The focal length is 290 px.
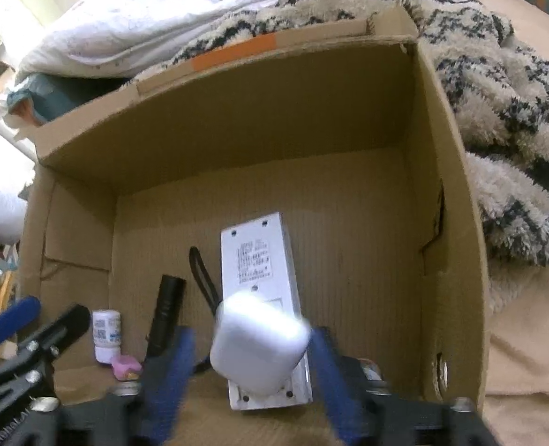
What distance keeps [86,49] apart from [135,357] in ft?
1.61

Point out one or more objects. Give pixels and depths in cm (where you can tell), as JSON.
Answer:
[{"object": "small white bottle", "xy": [107, 334], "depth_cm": 20.6}, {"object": "fluffy black-and-cream blanket", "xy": [515, 91]}, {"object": "open cardboard box", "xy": [257, 77], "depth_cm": 13.5}, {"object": "white earbud case", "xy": [257, 344], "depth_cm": 10.2}, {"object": "white remote", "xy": [257, 259], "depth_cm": 17.6}, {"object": "black flashlight", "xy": [168, 311], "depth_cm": 20.2}]

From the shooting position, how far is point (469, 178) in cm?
8.3

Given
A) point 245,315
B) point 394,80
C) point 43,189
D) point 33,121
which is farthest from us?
point 33,121

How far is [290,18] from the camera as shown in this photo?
28.4 cm

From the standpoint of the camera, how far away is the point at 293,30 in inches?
10.09

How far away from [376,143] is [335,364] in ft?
0.52

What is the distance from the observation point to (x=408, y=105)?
14.6cm

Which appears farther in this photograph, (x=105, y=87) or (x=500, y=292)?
(x=105, y=87)

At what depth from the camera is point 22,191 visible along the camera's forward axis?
5.819ft

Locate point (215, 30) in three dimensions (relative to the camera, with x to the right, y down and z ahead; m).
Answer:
(-0.071, -0.261, 0.318)

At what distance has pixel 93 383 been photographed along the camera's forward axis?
0.529 ft

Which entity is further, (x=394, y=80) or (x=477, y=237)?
(x=394, y=80)

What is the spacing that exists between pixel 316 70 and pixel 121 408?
0.16m

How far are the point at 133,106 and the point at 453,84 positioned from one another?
22.7 centimetres

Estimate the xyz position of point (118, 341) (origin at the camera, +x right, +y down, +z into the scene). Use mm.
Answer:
(-137, 102, 212)

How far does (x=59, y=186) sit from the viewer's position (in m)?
0.20

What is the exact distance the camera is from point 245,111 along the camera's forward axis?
163 millimetres
